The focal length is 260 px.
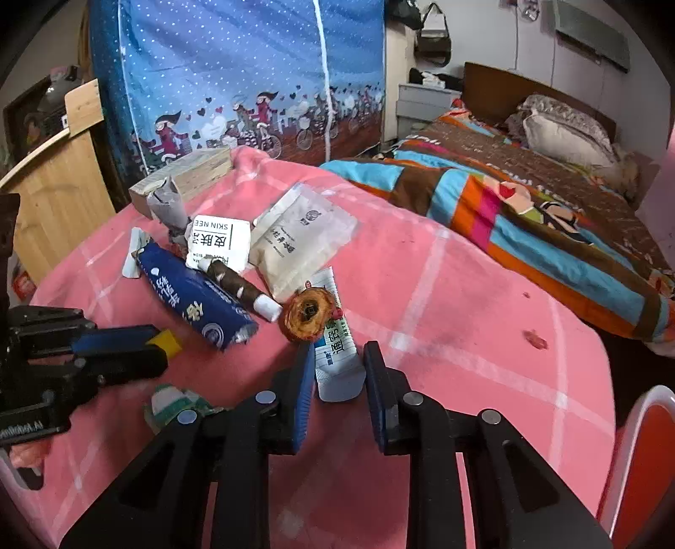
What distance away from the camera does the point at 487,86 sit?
4.437 ft

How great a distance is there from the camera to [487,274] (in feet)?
0.513

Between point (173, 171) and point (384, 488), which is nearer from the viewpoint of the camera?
point (384, 488)

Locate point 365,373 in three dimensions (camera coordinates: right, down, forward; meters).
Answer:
(0.013, 0.040, 0.108)

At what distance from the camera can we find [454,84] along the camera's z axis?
1484mm

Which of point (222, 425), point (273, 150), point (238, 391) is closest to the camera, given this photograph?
point (222, 425)

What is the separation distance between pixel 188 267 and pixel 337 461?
125mm

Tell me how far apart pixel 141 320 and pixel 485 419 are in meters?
0.188

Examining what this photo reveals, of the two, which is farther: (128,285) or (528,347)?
(128,285)

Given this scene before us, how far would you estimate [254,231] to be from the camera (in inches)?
6.59

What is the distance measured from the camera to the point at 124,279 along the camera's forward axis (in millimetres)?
163

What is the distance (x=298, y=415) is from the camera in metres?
0.072

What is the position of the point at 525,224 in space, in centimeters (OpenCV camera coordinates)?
(34.2, -10.3, 36.4)

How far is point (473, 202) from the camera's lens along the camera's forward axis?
1.290 ft

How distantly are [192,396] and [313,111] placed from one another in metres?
1.107

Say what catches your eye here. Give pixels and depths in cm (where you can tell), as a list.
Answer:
- white tube [338, 355]: 11.5 cm
- orange bin [646, 460]
- white sachet [300, 241]: 15.4 cm

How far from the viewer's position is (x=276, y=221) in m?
0.169

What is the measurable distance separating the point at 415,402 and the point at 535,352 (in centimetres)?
9.8
